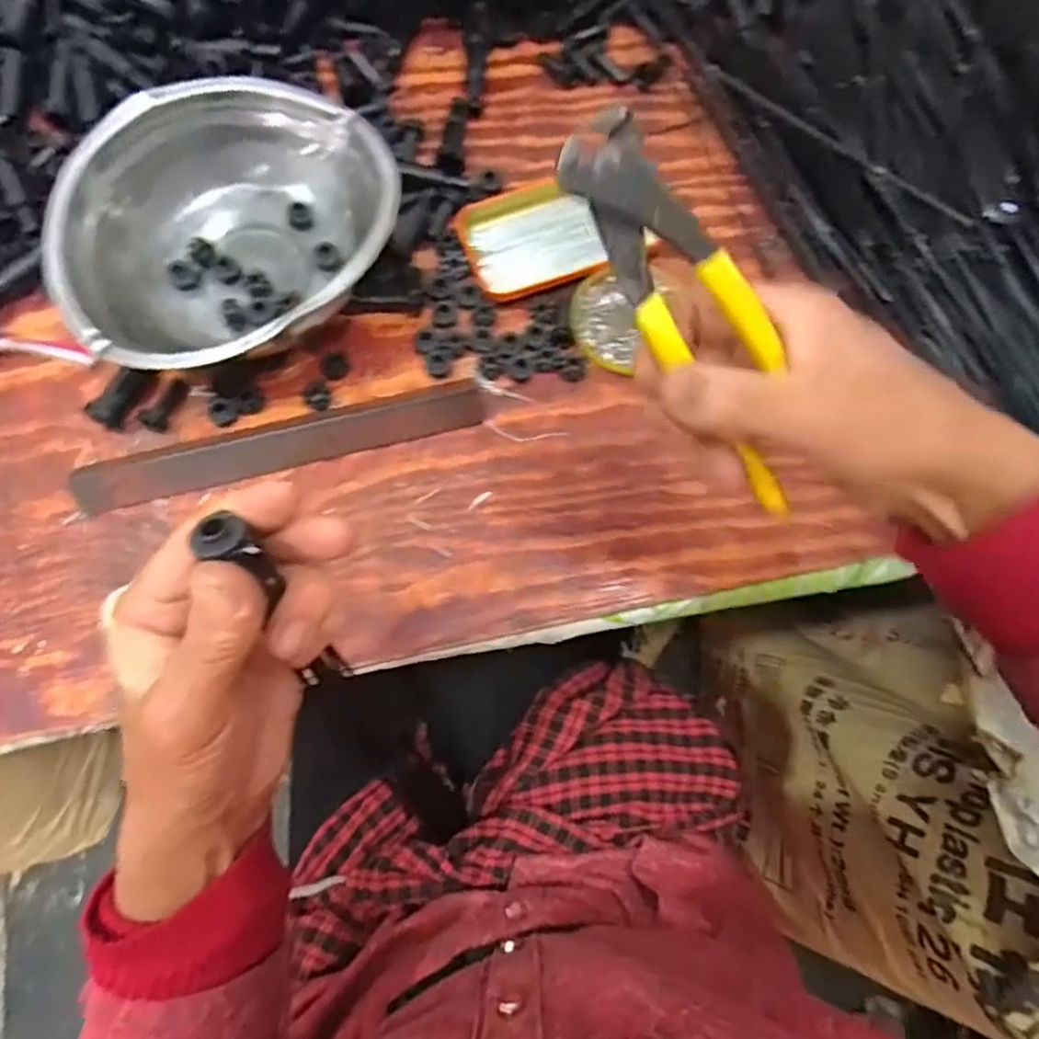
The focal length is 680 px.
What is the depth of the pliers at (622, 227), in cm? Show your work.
Edge pixels: (557, 172), (786, 502)
Physical size parallel to the image plane ≈ 15.0 cm
Size in the image = √((786 − 557)² + (502 − 172)²) = 402 px
Depth = focal length × physical size ÷ size in the image = 680 × 15.0 ÷ 402 = 25.4 cm
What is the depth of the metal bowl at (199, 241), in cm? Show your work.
Edge pixels: (42, 223), (395, 223)
Physical size parallel to the image plane ≈ 23.0 cm
Size in the image = 395 − 42 = 353 px
Depth = focal length × physical size ÷ size in the image = 680 × 23.0 ÷ 353 = 44.3 cm
